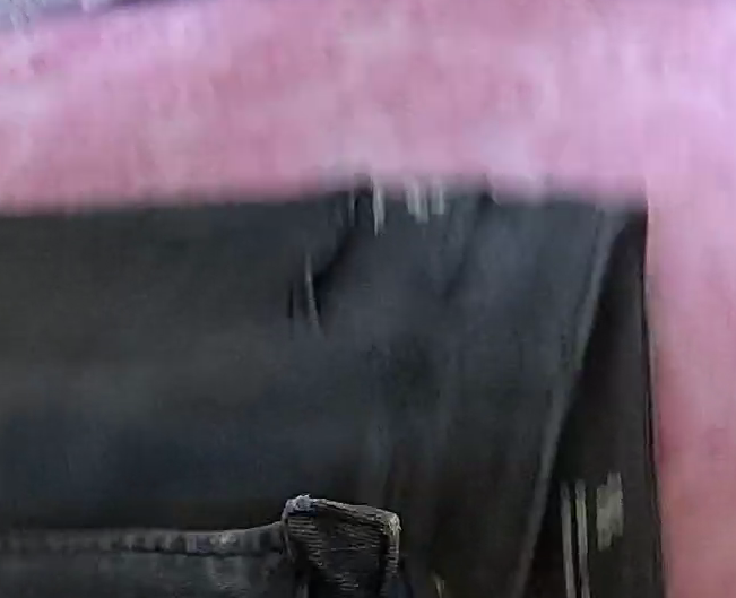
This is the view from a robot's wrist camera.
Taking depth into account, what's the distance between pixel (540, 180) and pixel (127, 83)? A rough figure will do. 36 cm
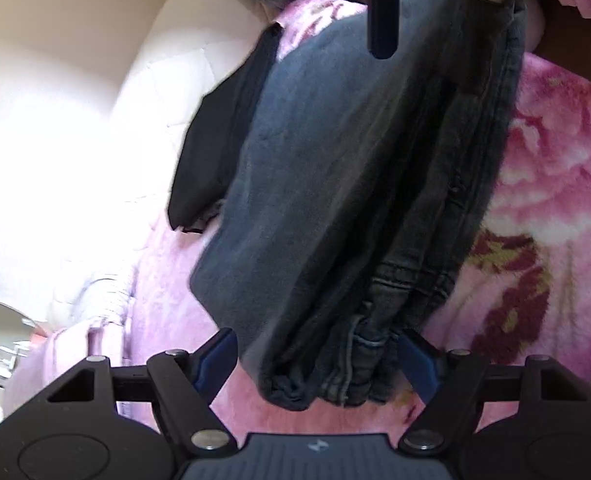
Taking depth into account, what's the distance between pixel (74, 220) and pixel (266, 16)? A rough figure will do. 80 cm
